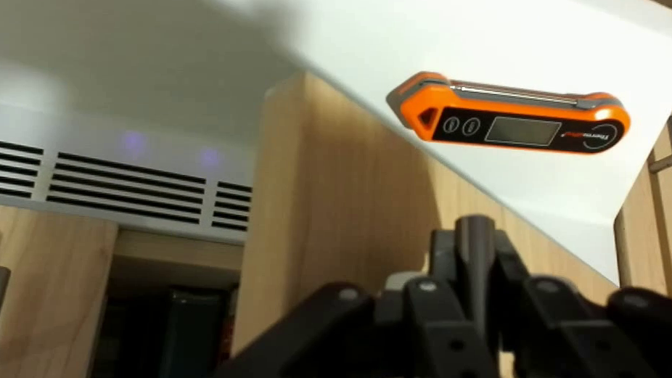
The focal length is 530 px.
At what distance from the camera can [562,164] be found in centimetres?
38.6

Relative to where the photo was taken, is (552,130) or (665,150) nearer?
(552,130)

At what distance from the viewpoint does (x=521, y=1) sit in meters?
0.29

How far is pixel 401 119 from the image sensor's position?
345 millimetres

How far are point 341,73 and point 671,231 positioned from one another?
343 millimetres

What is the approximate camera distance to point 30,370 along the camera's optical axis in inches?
10.61

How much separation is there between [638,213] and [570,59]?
0.21 meters

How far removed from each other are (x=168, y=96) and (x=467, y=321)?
266 millimetres

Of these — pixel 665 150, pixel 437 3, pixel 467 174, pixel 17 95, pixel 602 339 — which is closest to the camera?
pixel 602 339

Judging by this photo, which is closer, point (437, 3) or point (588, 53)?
point (437, 3)

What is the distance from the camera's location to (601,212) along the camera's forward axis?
43.1 centimetres

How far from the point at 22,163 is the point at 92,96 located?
5.3cm

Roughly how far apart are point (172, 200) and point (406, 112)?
0.15m

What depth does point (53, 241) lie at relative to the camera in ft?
0.96

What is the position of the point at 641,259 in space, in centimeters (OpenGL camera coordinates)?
(25.9, -6.0, -43.3)

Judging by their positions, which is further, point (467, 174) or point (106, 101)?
point (467, 174)

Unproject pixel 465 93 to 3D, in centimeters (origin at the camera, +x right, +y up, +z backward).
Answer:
(7.8, 5.7, -31.7)

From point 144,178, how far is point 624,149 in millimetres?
330

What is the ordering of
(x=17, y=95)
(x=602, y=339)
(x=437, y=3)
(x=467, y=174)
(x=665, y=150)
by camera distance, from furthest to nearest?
(x=665, y=150) → (x=467, y=174) → (x=17, y=95) → (x=437, y=3) → (x=602, y=339)

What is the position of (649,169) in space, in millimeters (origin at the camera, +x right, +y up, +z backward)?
(289, 18, -474)

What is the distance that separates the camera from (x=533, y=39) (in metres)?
0.31

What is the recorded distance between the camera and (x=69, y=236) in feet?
0.97

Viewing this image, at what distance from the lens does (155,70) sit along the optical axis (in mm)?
311
